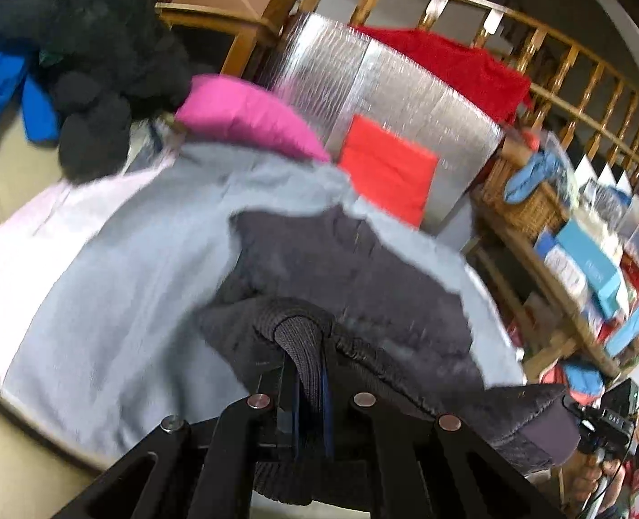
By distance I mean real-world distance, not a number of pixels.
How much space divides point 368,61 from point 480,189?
0.72 m

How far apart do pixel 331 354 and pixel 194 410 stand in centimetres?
22.0

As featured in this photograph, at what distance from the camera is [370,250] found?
59.5 cm

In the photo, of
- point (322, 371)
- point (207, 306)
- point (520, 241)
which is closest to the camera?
point (322, 371)

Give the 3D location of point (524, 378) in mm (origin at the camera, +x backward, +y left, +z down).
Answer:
(-595, -606, 334)

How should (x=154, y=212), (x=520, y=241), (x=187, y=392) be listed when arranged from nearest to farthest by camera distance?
(x=187, y=392)
(x=154, y=212)
(x=520, y=241)

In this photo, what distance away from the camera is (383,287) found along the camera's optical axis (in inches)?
19.11

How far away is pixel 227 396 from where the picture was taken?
0.26m

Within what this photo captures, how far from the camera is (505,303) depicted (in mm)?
1069

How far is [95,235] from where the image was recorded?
0.31m

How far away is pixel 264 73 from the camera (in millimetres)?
816

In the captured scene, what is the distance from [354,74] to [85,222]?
36.23 inches

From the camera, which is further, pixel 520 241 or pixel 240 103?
pixel 520 241

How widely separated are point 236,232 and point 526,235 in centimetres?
100.3

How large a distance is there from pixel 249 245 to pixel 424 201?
2.736 ft

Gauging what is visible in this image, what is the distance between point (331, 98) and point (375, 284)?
745mm

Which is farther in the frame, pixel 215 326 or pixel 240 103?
pixel 240 103

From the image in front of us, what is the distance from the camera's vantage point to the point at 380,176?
3.188ft

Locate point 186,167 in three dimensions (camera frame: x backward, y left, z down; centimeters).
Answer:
(-58.4, 31.1, -22.2)

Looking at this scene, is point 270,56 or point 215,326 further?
point 270,56

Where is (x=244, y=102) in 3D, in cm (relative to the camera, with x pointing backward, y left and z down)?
(-52.7, 15.9, -34.8)

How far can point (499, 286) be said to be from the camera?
111.1cm

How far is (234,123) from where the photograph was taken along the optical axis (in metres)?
0.53
